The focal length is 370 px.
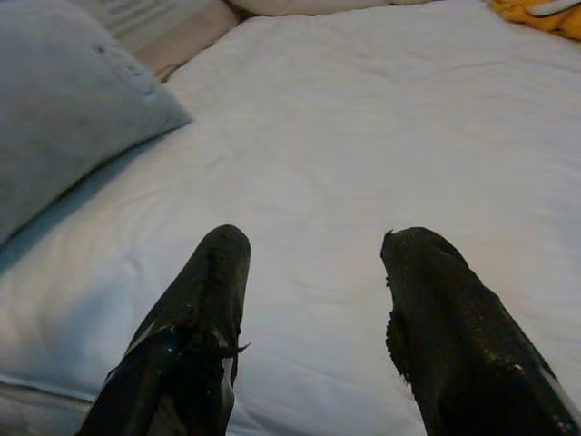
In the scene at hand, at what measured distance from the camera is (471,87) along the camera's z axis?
56.5 cm

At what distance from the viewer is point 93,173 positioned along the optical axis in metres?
0.485

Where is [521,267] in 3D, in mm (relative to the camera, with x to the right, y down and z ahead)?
(191, 44, 302)

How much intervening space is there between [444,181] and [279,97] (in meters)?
0.331

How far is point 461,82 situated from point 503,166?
9.58 inches

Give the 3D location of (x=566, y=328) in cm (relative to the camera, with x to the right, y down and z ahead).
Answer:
(19.7, 8.1, 26.2)

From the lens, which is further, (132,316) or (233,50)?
(233,50)

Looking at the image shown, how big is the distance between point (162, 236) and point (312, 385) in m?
0.214

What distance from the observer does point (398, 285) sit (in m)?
0.090

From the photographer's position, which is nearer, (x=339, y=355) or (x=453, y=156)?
(x=339, y=355)

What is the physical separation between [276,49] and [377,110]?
0.399m

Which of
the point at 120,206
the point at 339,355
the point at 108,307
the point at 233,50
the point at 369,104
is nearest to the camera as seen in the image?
the point at 339,355

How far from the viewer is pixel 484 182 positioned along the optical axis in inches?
15.33

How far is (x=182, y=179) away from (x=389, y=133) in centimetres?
27.5

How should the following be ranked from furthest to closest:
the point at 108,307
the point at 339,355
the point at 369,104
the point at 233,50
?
1. the point at 233,50
2. the point at 369,104
3. the point at 108,307
4. the point at 339,355

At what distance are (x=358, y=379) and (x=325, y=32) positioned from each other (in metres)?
0.835

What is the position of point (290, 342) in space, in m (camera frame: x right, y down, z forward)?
(-0.001, 0.100, 0.285)

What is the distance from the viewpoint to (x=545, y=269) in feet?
0.978

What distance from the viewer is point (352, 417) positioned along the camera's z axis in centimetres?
25.6

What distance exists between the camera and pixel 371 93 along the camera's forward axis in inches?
23.35

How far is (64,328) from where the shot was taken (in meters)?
0.331

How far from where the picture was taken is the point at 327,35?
2.823 feet
